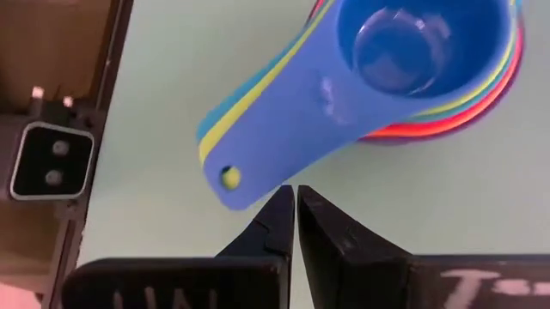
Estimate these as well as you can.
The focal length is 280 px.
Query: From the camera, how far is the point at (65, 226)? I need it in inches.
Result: 7.8 inches.
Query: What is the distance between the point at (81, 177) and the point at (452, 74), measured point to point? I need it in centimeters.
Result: 22.1 centimeters.
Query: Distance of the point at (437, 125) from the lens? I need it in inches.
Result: 4.4 inches.
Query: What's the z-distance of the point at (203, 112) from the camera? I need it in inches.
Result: 7.4 inches.
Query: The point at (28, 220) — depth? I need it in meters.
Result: 0.204 meters.
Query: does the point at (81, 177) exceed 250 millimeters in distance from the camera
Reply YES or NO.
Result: NO.
